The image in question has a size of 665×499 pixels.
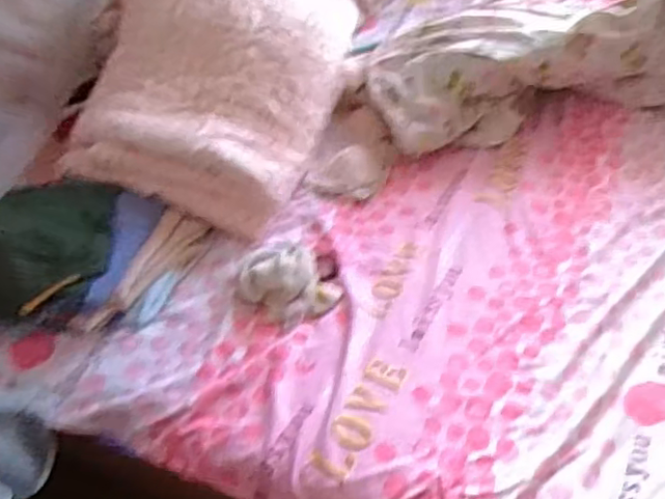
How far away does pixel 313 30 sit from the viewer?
1.474m

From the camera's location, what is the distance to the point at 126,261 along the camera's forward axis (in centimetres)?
128.9

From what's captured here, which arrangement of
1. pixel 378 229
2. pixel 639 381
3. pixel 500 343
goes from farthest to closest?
pixel 378 229 → pixel 500 343 → pixel 639 381

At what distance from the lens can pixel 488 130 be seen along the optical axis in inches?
59.44

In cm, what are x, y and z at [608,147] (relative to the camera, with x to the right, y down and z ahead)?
(61.3, -22.6, 138.8)

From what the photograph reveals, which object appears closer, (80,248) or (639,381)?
(639,381)

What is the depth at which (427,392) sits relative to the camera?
1067 millimetres

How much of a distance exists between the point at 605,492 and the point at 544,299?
373 millimetres

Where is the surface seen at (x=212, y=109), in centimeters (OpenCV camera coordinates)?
(-23.2, -28.0, 139.4)

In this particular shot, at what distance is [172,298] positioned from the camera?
1.297 m

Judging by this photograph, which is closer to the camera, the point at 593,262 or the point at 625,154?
the point at 593,262

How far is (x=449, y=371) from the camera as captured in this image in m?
1.090

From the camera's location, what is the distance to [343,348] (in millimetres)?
1154

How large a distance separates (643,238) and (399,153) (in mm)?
570

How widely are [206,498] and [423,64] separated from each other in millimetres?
1186

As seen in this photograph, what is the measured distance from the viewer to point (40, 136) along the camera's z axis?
5.573ft

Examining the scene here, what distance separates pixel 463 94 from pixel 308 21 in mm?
369

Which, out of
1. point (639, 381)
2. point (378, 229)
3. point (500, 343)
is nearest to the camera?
point (639, 381)

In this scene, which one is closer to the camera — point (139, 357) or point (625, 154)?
point (139, 357)

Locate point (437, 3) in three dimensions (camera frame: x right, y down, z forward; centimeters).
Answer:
(31.2, -71.1, 191.2)

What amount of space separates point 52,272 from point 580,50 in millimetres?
1103

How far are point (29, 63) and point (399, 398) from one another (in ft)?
3.771

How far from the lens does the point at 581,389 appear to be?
997mm
